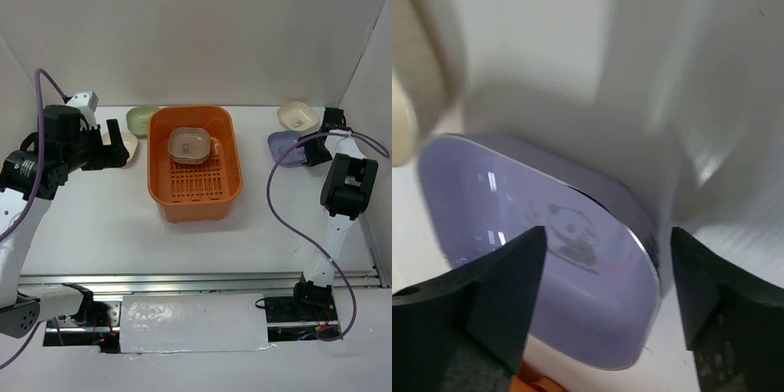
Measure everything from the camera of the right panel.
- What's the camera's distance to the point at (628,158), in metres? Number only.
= 0.143
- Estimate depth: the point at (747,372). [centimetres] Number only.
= 6.2
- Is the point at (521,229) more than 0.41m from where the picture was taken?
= No.
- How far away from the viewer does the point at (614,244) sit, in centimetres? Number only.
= 17.7
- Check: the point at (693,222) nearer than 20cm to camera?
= Yes.
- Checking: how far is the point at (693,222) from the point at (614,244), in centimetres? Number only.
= 5.0
